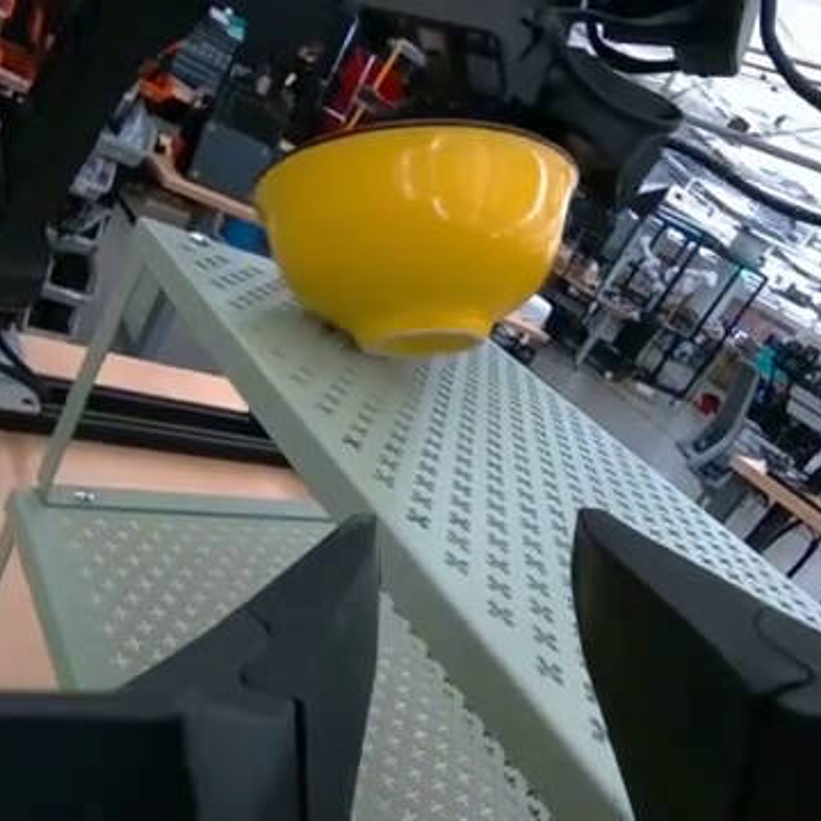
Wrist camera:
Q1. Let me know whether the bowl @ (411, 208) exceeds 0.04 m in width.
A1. yes

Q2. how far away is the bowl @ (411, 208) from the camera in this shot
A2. Close to 23.2 cm.

